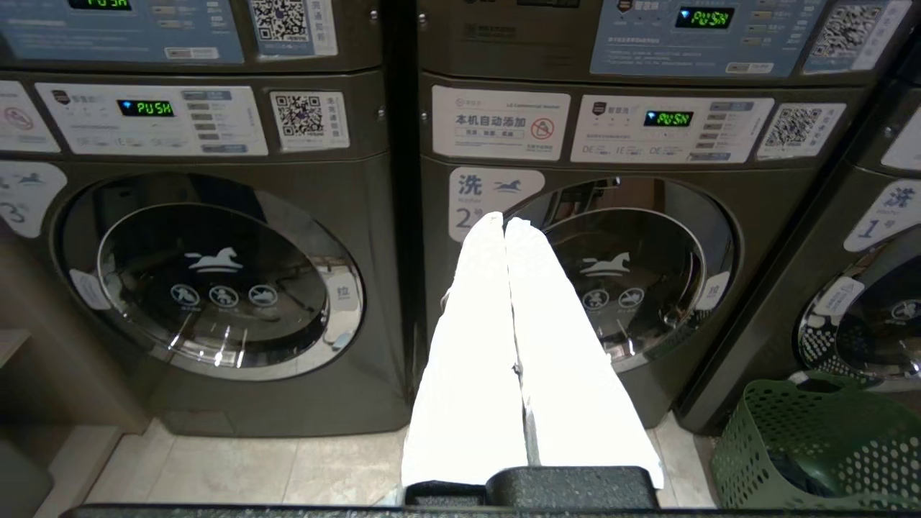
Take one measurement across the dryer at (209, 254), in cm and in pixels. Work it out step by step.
True span ≈ 63.1 cm
Endpoints: (34, 255), (395, 253)
Span in the image = √((395 − 34)² + (255 − 253)²) = 361 px
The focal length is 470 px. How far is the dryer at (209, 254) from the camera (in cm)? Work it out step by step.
Distance = focal length × true span / span in the image = 470 × 63.1 / 361 = 82.2 cm
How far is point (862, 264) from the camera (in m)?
0.86
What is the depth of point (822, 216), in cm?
82.8
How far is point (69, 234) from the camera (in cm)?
80.1
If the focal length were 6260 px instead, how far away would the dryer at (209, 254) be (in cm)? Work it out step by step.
Distance = focal length × true span / span in the image = 6260 × 63.1 / 361 = 1094.2 cm
